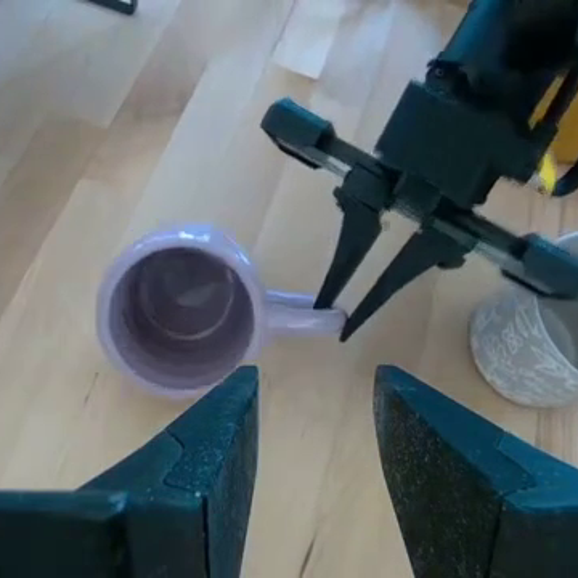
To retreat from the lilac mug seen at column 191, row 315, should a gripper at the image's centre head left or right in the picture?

right

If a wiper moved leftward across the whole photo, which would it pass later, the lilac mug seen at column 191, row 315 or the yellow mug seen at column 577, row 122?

the lilac mug

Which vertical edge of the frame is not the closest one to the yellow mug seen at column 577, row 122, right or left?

left

